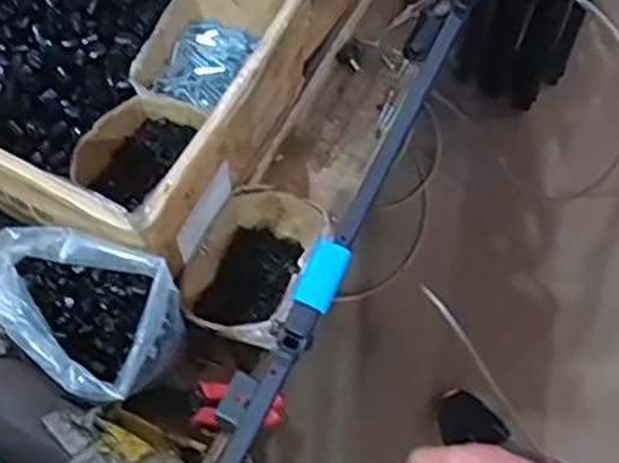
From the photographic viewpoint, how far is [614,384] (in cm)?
148.6

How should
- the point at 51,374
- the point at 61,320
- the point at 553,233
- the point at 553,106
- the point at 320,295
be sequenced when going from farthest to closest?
the point at 553,106, the point at 553,233, the point at 61,320, the point at 51,374, the point at 320,295

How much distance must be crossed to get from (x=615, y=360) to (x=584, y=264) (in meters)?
0.216

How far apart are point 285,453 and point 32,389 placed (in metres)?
0.860

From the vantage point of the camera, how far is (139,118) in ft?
2.605

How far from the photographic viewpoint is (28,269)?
0.651 metres

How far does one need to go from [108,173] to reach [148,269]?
22.5 cm

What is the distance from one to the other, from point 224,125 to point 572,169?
4.408ft

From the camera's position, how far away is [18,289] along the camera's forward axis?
611 millimetres

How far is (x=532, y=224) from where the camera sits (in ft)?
5.251

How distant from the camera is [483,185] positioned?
5.324ft

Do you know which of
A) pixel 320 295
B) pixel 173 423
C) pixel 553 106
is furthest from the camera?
pixel 553 106

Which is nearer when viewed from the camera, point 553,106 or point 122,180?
point 122,180

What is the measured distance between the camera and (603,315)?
158.2cm

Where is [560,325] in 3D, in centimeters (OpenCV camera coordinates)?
(53.5, 20.2, 155.2)

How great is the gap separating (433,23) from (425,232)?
0.641 metres

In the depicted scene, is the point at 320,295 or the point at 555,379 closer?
the point at 320,295

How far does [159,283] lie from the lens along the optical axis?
0.626 meters

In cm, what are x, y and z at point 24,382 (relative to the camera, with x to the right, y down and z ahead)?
(-24.2, 12.8, 57.9)

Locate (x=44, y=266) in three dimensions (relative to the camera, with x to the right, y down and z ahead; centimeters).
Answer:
(-25.4, 3.4, 65.8)

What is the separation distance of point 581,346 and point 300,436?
0.638m

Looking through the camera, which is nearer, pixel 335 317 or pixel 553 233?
pixel 335 317

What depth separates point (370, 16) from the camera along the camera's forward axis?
0.975 m
